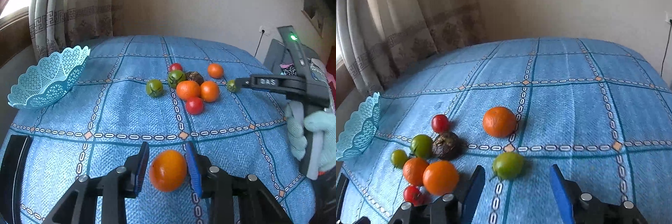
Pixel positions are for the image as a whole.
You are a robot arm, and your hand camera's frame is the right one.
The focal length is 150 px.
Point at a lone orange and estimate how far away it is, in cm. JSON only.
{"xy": [499, 122], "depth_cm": 16.8}
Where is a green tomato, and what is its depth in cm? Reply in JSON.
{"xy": [508, 169], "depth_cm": 13.6}
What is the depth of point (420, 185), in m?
0.144
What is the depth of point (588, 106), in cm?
19.1
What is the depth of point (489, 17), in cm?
86.2
